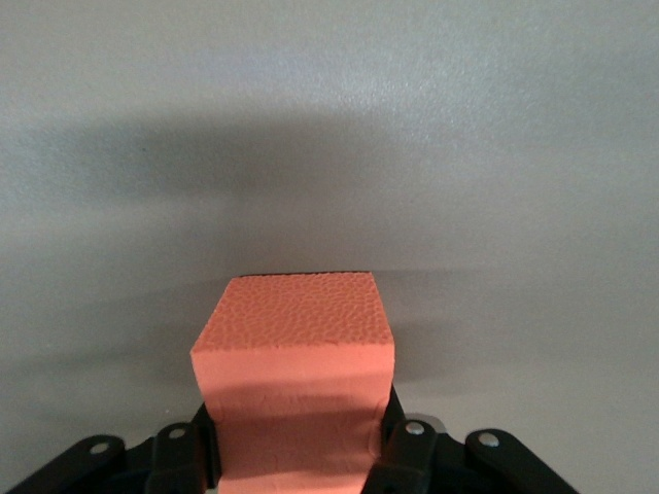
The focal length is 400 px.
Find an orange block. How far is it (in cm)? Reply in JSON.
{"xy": [291, 354], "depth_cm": 12.4}
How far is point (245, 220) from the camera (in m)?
0.159
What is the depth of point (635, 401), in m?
0.187
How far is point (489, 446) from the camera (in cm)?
10.4
